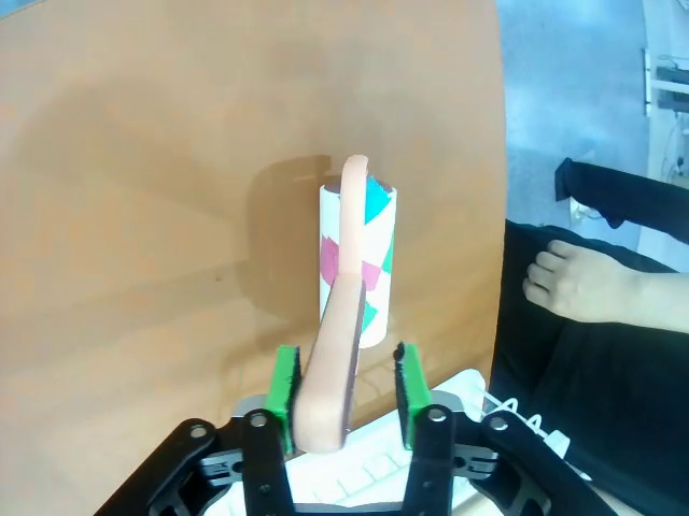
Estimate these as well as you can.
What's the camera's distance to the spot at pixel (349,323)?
The depth is 15.6 centimeters.
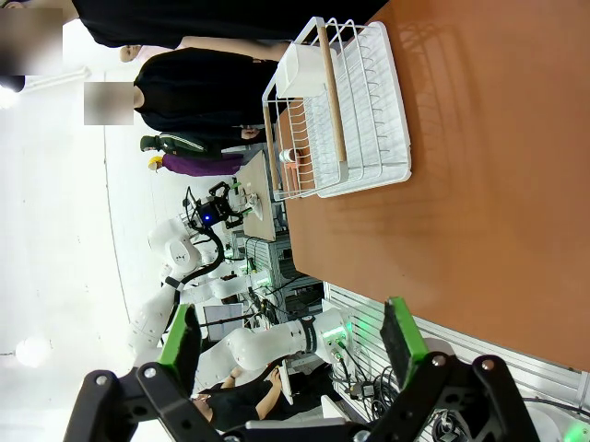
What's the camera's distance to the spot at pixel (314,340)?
The depth is 109.5 centimeters.
